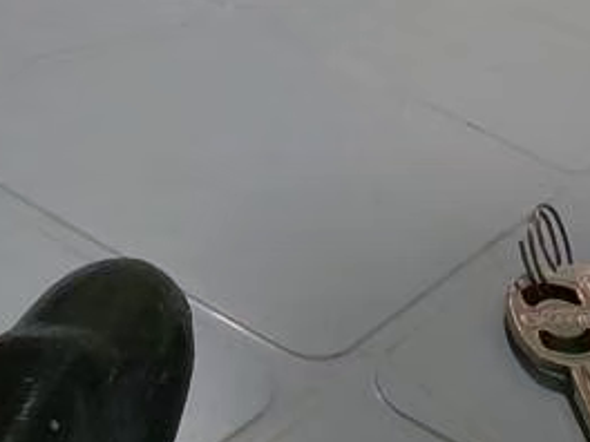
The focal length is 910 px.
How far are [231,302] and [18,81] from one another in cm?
8.5

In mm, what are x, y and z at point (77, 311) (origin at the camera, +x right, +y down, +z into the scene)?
(-20, 8, 86)

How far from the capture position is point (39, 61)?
9.14 inches

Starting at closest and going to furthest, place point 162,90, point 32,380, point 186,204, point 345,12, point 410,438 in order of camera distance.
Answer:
point 32,380, point 410,438, point 186,204, point 162,90, point 345,12

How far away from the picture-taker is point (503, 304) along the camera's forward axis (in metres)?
0.193

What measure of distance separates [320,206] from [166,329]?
11.9 centimetres

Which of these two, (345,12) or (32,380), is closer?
(32,380)

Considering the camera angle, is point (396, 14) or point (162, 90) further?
point (396, 14)

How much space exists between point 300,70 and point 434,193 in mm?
62

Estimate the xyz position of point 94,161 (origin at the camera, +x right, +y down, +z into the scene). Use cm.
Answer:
(-4.3, -1.3, 20.2)

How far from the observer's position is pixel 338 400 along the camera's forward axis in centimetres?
16.0

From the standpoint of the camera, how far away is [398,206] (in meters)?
0.216

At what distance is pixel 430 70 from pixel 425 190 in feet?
0.245

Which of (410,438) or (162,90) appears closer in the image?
(410,438)

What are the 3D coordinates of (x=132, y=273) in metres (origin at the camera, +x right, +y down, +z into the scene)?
(-0.016, 0.005, 0.095)

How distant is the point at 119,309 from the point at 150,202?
10.9 cm

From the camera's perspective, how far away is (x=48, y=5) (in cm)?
25.7

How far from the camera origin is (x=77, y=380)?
0.073 metres

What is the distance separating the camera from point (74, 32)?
0.816 ft

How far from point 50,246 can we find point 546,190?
0.429 feet

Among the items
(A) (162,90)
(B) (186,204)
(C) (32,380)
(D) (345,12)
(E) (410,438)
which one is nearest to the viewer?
(C) (32,380)

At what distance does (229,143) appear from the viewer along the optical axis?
0.221 m

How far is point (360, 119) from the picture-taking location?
24.8 centimetres
